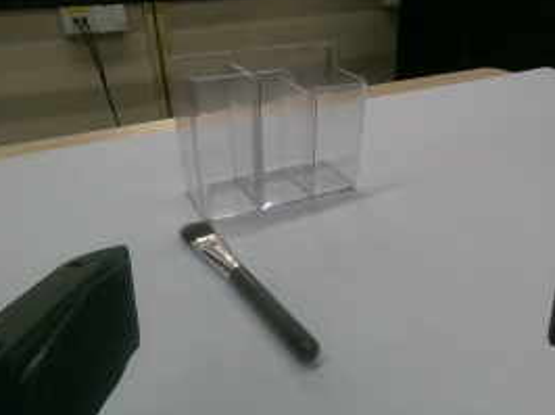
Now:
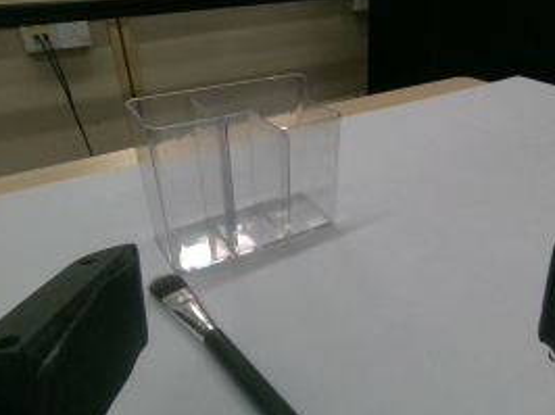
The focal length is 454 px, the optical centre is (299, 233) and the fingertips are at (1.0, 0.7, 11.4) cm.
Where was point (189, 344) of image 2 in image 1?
[215, 280]
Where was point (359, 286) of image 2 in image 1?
[377, 242]
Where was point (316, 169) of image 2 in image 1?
[341, 138]
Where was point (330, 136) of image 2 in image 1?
[356, 105]
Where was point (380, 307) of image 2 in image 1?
[396, 260]
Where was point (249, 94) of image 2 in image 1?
[282, 62]
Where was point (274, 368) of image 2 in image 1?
[294, 303]
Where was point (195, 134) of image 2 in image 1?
[230, 94]
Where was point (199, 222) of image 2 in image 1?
[229, 175]
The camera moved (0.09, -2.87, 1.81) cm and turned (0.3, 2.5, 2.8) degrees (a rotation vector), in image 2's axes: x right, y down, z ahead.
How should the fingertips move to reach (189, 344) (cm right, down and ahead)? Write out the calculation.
Match in image 1: (215, 280)
Lens distortion: small
Corrected for the turn = (215, 280) rotated by (-0.3, -2.5, -2.8) degrees = (197, 287)
Parallax in y = 287 - 344 = -57 px
Pixels from centre = 287 - 233 = 54 px
Depth = (focal length * move down - pixels from centre * move ahead) / parallax = (454 * (-2.87) - 54 * 1.81) / (-57) = (-1302.98 - 97.74) / (-57) = -1400.72 / (-57) = 24.6 cm
Right of the camera = (x - centre x) * depth / focal length = (189 - 299) * 24.6 / 454 = -6.0 cm
Down from the camera = (y - centre y) * depth / focal length = (344 - 233) * 24.6 / 454 = 6.0 cm
From the fingertips = (right, down, depth) - fingertips = (-6.0, 6.0, 24.6) - (1.0, 0.7, 11.4) = (-7.0, 5.3, 13.2) cm
Between the fingers? no
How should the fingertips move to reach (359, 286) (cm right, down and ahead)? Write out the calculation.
Match in image 1: (377, 242)
Lens distortion: small
Corrected for the turn = (377, 242) rotated by (-0.3, -2.5, -2.8) degrees = (357, 241)
Parallax in y = 241 - 286 = -45 px
Pixels from centre = 241 - 233 = 8 px
Depth = (focal length * move down - pixels from centre * move ahead) / parallax = (454 * (-2.87) - 8 * 1.81) / (-45) = (-1302.98 - 14.48) / (-45) = -1317.46 / (-45) = 29.3 cm
Right of the camera = (x - centre x) * depth / focal length = (359 - 299) * 29.3 / 454 = 3.9 cm
Down from the camera = (y - centre y) * depth / focal length = (286 - 233) * 29.3 / 454 = 3.4 cm
From the fingertips = (right, down, depth) - fingertips = (3.9, 3.4, 29.3) - (1.0, 0.7, 11.4) = (2.9, 2.7, 17.9) cm
Between the fingers? no
